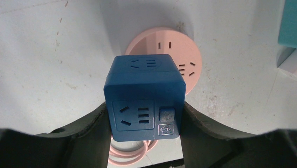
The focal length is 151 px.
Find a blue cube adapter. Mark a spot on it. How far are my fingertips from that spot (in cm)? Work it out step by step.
Where the fingertips would meet: at (147, 102), depth ~ 14.9 cm
Blue cube adapter: at (145, 87), depth ~ 10.5 cm
Ahead = object depth - fingertip depth = 10.5 - 14.9 = -4.4 cm
Right of the fingertips ~ 0.0 cm
Down from the fingertips ~ -1.5 cm
Total distance = sqrt(ahead**2 + right**2 + down**2) = sqrt((-4.4)**2 + 0.0**2 + (-1.5)**2) = 4.6 cm
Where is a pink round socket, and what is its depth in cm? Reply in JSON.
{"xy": [190, 59], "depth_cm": 19.0}
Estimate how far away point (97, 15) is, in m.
0.18
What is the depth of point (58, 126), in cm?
23.5
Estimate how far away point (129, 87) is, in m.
0.10
